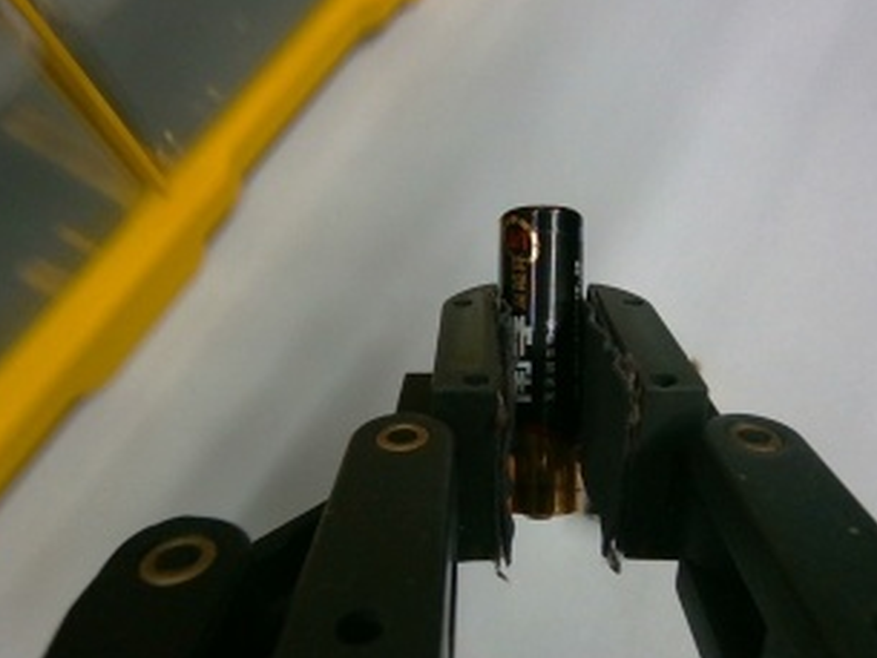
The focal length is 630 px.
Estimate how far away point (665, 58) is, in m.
0.26
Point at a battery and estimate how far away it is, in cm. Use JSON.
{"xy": [539, 228], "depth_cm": 9.4}
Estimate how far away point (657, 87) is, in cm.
24.9
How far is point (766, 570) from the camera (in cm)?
5.1
